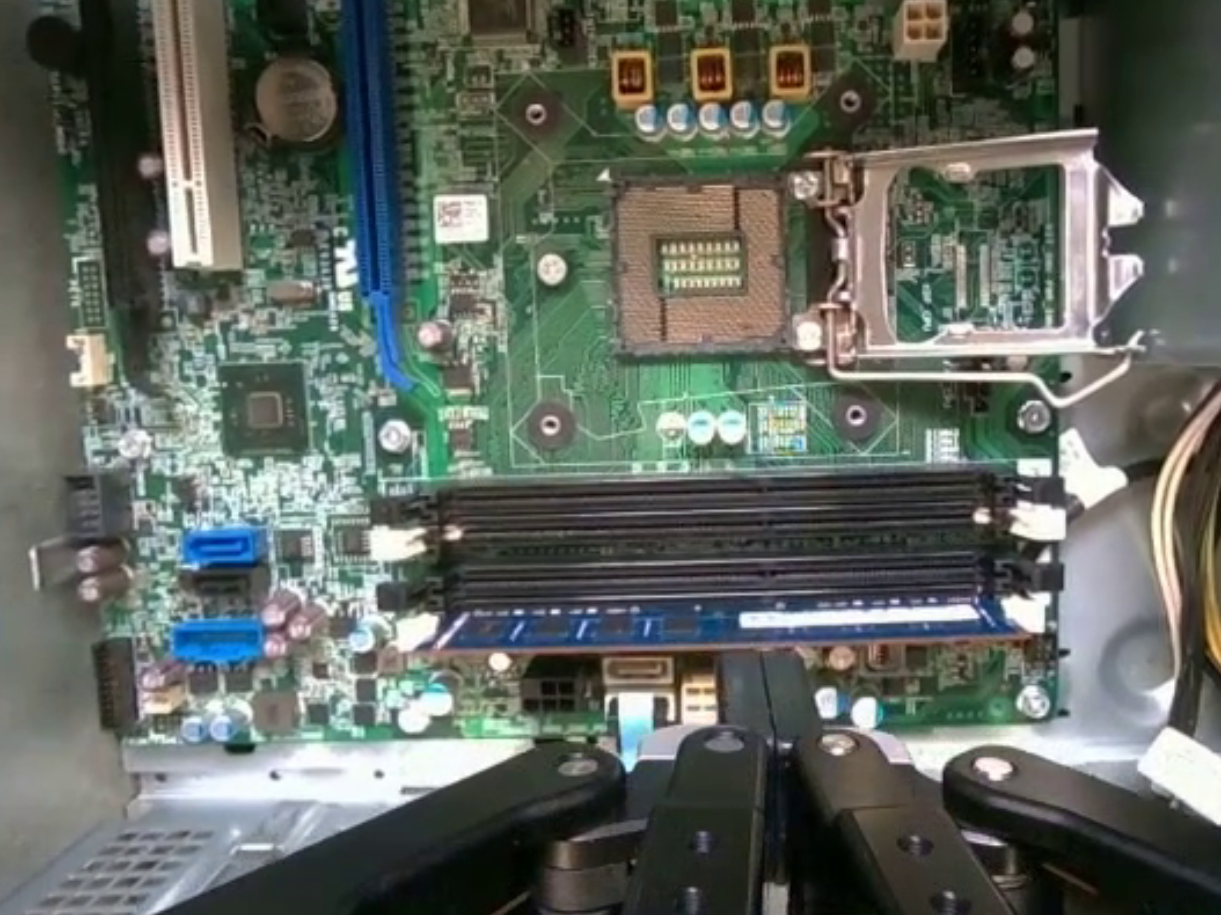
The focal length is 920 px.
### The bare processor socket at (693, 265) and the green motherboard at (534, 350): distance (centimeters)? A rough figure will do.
roughly 4 cm

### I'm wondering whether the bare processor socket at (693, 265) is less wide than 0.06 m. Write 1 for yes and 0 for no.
1

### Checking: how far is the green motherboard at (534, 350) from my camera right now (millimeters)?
roughly 224 mm

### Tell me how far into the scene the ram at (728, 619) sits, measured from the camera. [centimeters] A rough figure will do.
roughly 21 cm

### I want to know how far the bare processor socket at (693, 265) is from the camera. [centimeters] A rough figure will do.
roughly 22 cm

